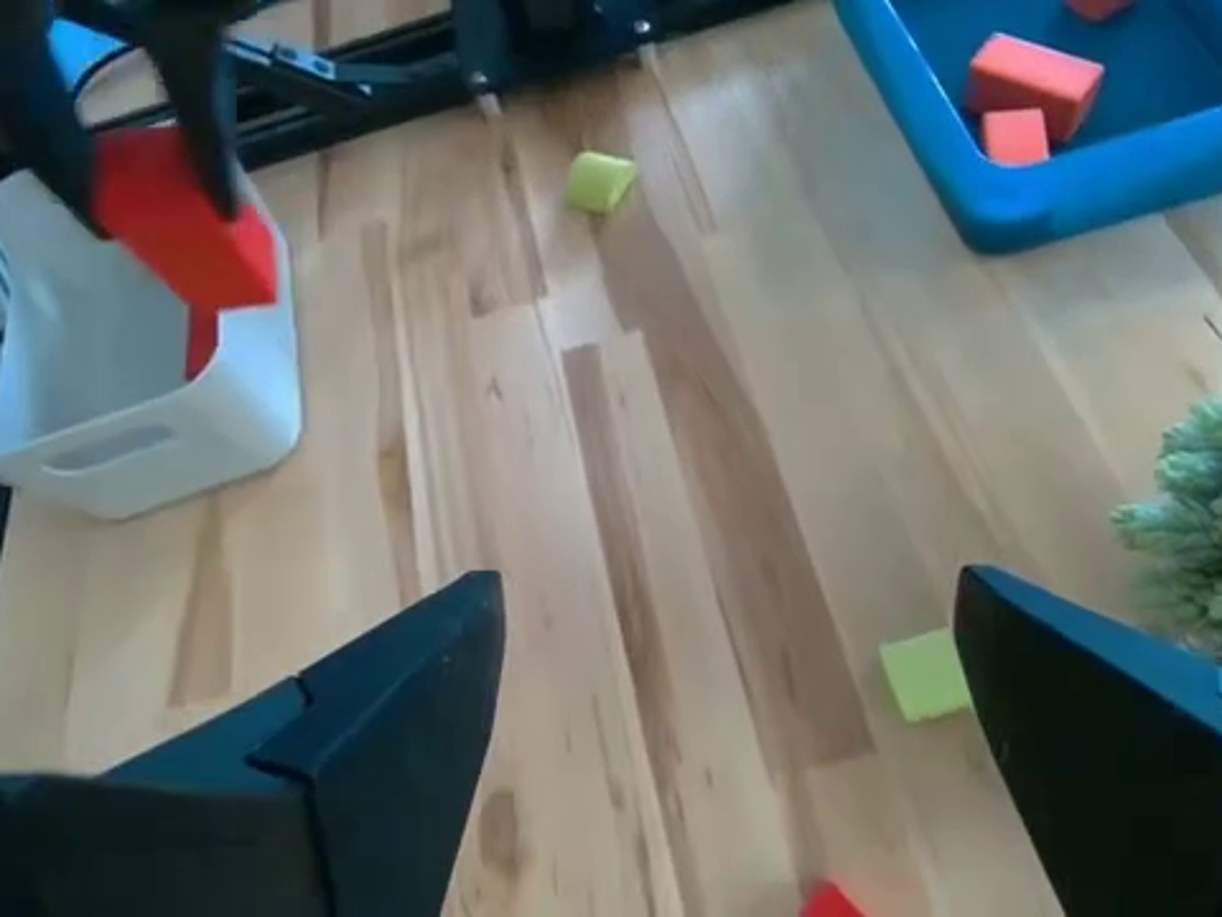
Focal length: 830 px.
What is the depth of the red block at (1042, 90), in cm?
41.8
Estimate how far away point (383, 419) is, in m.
0.435
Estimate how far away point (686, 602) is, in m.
0.361
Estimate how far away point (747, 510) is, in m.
0.376
